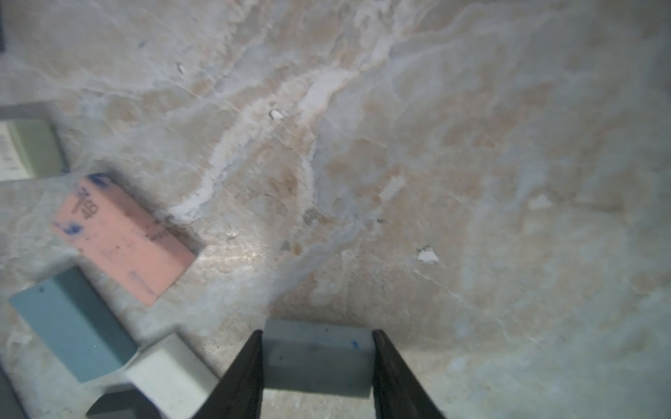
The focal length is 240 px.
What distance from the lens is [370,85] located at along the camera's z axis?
3.13 inches

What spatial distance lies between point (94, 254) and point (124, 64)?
0.207 ft

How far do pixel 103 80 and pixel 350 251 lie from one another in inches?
4.08

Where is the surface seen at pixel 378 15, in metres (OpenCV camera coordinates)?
(0.018, -0.057, 0.074)

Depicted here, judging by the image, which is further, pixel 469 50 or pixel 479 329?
pixel 479 329

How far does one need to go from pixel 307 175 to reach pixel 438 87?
0.053 m

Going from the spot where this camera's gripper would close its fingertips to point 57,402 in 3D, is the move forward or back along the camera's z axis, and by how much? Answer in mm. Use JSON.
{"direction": "forward", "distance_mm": 25}

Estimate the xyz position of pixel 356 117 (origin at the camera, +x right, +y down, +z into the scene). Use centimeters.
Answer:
(1.3, -3.0, 8.2)

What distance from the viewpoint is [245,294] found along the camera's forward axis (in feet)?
0.329

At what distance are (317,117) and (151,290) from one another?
0.282 ft

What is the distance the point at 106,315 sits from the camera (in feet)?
0.331

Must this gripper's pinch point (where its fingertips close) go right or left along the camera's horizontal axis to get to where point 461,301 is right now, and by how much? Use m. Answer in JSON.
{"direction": "right", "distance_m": 0.058}

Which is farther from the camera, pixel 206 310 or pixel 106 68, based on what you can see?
pixel 206 310

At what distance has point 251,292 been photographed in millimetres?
100

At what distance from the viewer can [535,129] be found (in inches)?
3.24

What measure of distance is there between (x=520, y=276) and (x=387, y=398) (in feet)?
0.229

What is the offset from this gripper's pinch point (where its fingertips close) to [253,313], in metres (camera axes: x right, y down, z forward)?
(-0.029, -0.009, 0.007)

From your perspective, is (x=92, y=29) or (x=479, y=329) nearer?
(x=92, y=29)

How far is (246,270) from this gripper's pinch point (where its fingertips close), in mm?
41

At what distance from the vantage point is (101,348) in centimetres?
9.8

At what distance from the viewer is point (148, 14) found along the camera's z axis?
2.95 inches

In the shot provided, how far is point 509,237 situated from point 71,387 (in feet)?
0.696

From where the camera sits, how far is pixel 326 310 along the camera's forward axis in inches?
3.98

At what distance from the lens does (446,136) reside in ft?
0.273

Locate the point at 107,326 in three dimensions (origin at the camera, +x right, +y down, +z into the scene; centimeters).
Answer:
(-9.0, 4.7, 10.0)
